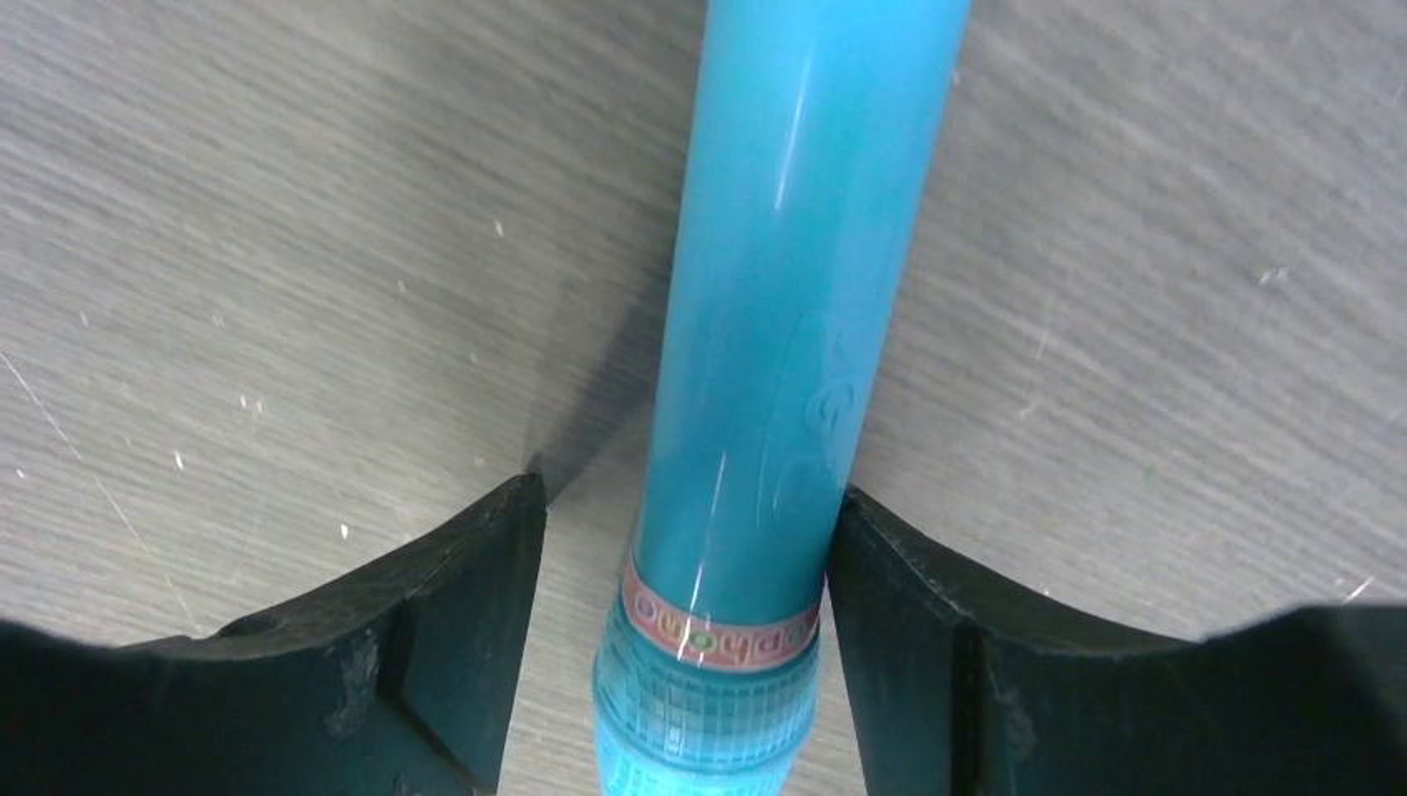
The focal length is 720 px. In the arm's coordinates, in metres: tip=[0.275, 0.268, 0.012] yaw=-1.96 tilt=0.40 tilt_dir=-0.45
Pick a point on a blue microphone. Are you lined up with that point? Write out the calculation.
Blue microphone: at (780, 332)
Going straight down, the gripper lands at: (680, 493)
Gap right in the image ≈ 0.015 m
Gap up in the image ≈ 0.047 m
Image right, in the arm's axes = (cos(yaw), sin(yaw)) = (cos(-1.96), sin(-1.96)) = (-0.379, -0.925)
Image up, in the arm's axes = (-sin(yaw), cos(yaw)) = (0.925, -0.379)
Move = gap right × image right + gap up × image up = 0.015 × (-0.379, -0.925) + 0.047 × (0.925, -0.379) = (0.038, -0.032) m
Goal = tip + move = (0.275, 0.268) + (0.038, -0.032) = (0.313, 0.236) m
Length of the move = √(0.038² + (-0.032)²) = 0.050 m
Lined up (within 0.02 m)? 0.050 ≥ 0.02, so no
